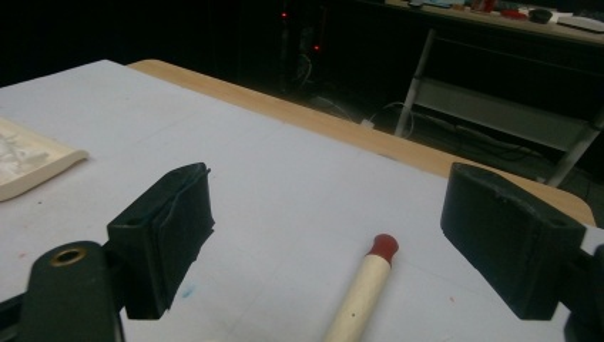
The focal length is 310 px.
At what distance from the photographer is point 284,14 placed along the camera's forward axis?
4.730 ft

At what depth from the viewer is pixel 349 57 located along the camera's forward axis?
1.851 m

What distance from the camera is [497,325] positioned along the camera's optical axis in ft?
0.768

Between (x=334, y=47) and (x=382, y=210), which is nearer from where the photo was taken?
(x=382, y=210)

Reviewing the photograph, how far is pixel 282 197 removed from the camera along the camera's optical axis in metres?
0.327

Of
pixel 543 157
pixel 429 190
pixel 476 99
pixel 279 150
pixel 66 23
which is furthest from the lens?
pixel 543 157

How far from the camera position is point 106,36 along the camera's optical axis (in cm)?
114.6

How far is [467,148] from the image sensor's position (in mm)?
1754

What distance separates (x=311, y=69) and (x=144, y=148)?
1727 mm

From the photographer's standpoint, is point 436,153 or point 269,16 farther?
point 269,16

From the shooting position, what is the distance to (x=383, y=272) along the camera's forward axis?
0.240 metres

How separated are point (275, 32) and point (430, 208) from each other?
52.46 inches

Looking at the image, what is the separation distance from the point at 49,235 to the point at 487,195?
32.4cm

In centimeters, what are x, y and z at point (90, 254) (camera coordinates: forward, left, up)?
(6.1, 4.2, -1.7)

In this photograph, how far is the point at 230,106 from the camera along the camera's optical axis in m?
0.479

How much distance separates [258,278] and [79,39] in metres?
1.231

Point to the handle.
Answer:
(356, 295)

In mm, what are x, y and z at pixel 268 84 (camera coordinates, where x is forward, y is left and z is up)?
(1603, 170, 445)
